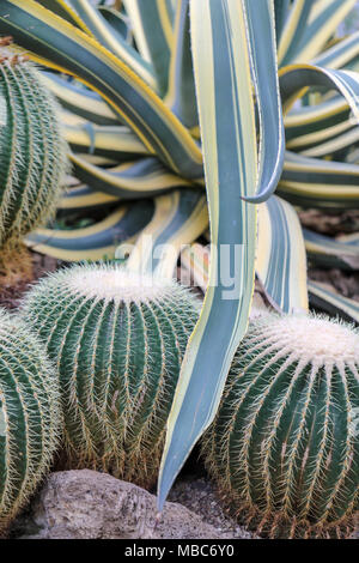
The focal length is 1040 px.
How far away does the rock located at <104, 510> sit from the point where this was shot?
About 1.43 m.
